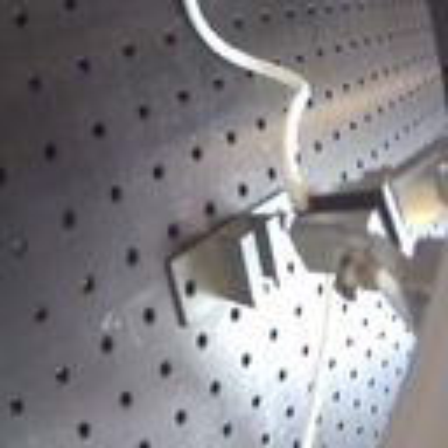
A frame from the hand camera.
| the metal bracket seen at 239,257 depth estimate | 0.187 m. |
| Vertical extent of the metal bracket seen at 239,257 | 0.029 m. |
